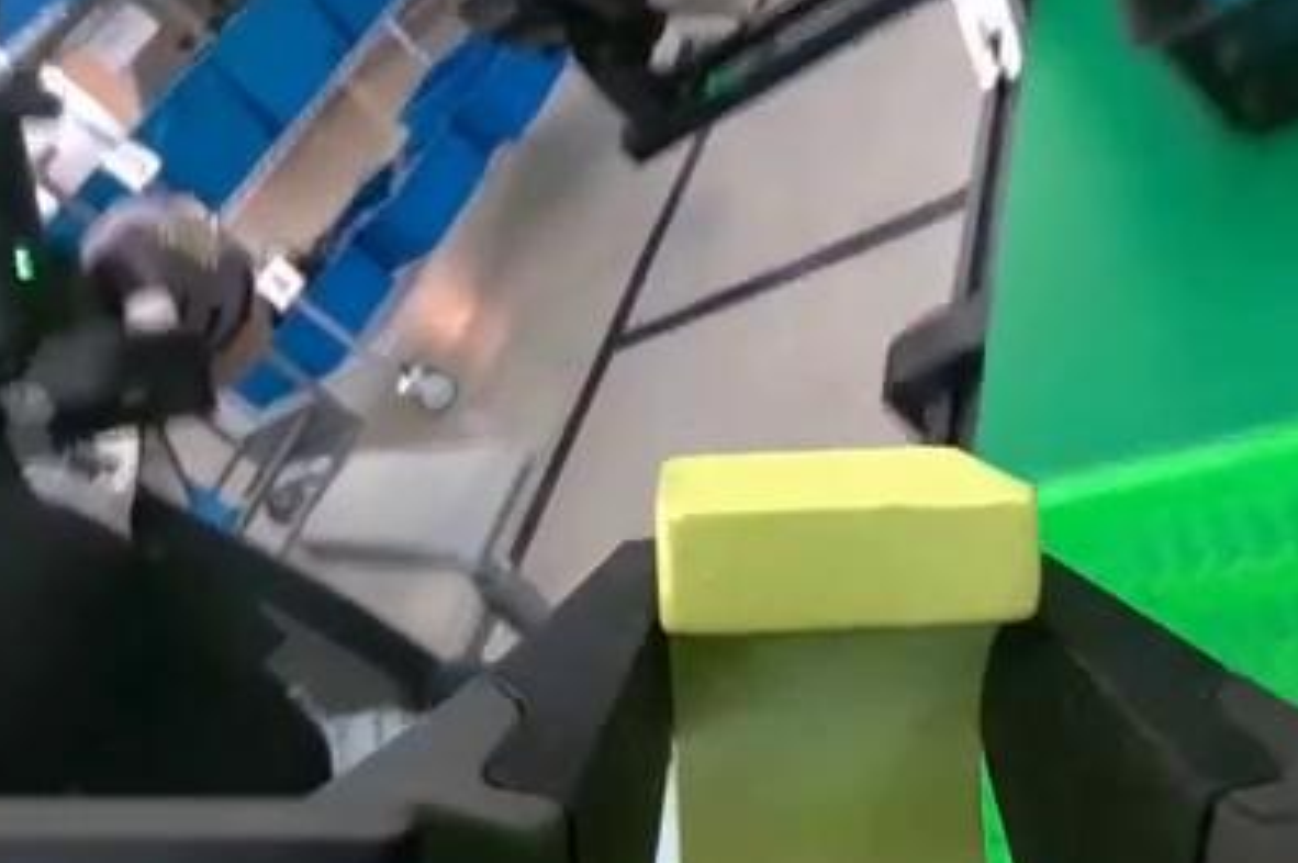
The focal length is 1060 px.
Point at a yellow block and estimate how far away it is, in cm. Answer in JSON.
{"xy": [851, 538], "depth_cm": 8.6}
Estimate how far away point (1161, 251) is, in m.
0.318
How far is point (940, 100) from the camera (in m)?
2.183
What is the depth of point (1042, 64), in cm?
42.1
